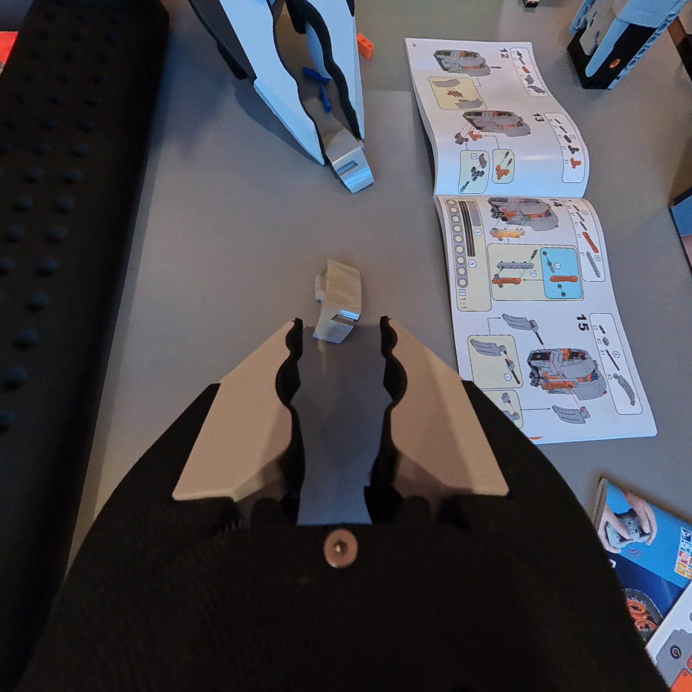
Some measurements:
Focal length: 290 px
[request] Measured from the camera, is the point at (66,528) farther than the black studded mat located at (63,187)? Return JSON.
[reply] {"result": false}
[request] I want to know how far the point at (584,326) is from the camera. In metres, please. Return JSON.
[reply] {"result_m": 0.205}
[request] So which is further, the point at (489,482) or the grey worktop located at (224,232)? Return JSON.
[reply] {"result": "grey worktop located at (224,232)"}
[request] Is the point at (50,433) nearer the camera than the point at (468,128), or is it the reverse? Return JSON.
[reply] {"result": "point at (50,433)"}
